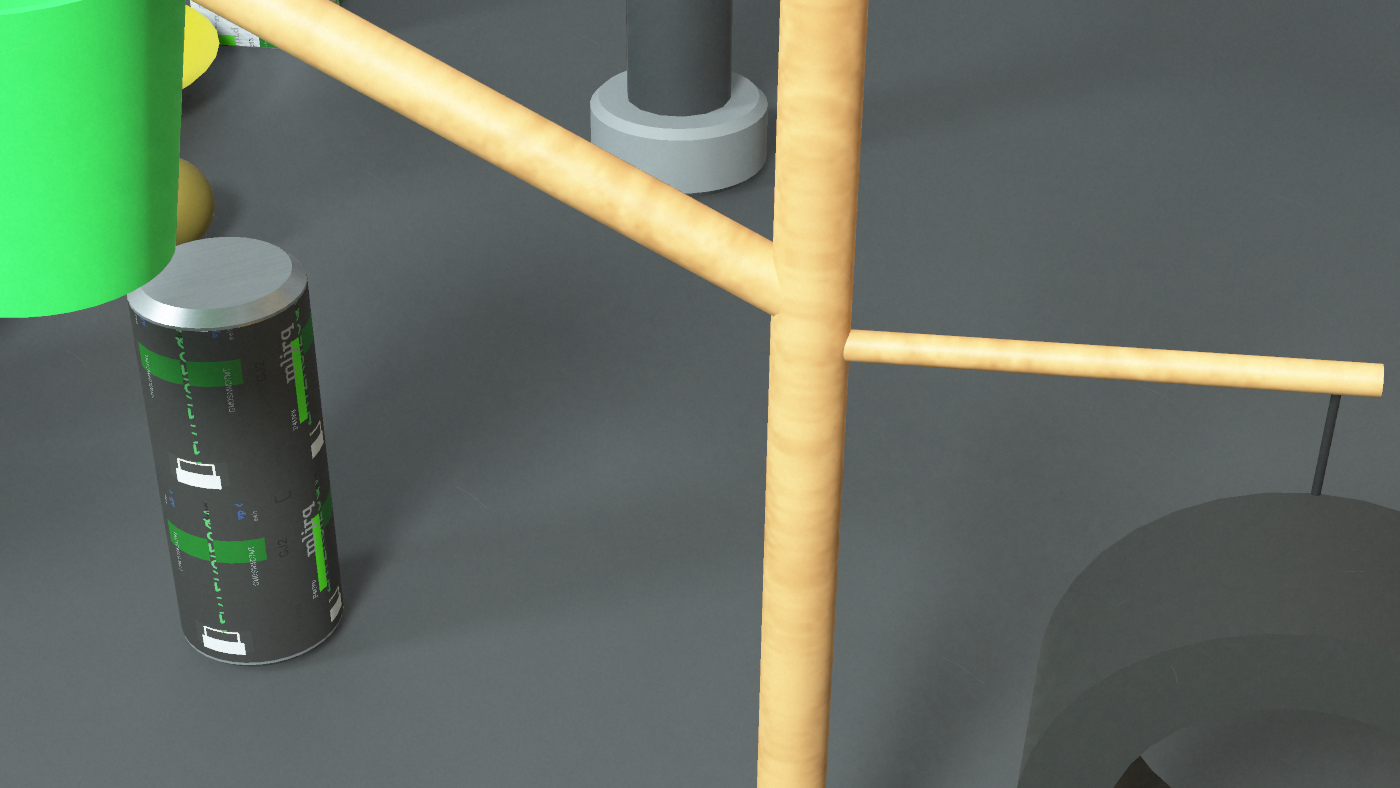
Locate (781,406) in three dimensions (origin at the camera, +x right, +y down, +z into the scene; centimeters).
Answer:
(1.7, 0.3, 43.0)

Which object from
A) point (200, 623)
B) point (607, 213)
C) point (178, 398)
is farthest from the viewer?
point (200, 623)

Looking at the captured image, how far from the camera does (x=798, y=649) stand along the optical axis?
1.516 feet

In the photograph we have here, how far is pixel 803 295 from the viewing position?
413 mm

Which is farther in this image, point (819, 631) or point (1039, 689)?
point (819, 631)

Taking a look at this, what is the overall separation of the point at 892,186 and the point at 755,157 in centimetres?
6.6

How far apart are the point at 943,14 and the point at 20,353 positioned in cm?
55.8

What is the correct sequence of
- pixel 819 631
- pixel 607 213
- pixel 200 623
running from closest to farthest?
1. pixel 607 213
2. pixel 819 631
3. pixel 200 623

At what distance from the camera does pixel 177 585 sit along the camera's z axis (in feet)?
2.137

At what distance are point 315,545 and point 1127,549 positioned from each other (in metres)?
0.302

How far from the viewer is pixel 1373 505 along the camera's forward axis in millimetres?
417

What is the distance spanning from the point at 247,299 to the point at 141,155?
15.3 centimetres

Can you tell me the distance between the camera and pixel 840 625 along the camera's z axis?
0.678 meters

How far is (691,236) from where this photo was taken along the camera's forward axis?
0.414 m

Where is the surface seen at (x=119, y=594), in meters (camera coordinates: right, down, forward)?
(-0.198, 0.068, 0.690)

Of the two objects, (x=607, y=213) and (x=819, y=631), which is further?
(x=819, y=631)

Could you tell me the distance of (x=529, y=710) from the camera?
2.103 ft

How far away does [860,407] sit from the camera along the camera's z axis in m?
0.793

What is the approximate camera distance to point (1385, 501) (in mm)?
741

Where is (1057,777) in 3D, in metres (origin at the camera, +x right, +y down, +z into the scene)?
(0.073, 0.079, 0.414)

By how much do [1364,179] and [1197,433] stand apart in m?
0.255

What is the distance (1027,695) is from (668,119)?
0.383 m
